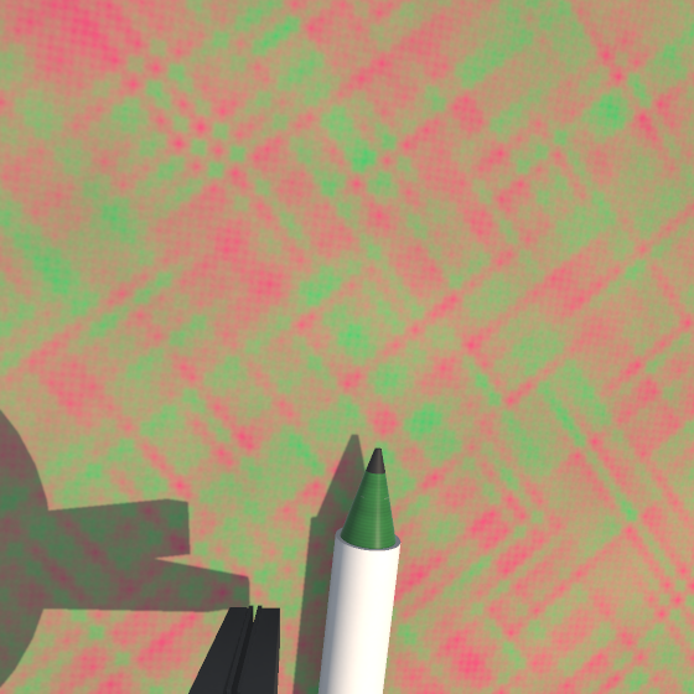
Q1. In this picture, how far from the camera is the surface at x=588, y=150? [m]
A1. 0.137 metres

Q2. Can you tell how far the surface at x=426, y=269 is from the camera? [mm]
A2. 133 millimetres

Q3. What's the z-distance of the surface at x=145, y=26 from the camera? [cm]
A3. 11.7 centimetres

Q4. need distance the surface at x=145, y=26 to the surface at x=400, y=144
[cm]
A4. 5.0 centimetres

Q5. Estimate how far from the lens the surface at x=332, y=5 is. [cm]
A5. 12.3 centimetres

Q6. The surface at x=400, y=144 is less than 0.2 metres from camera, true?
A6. Yes

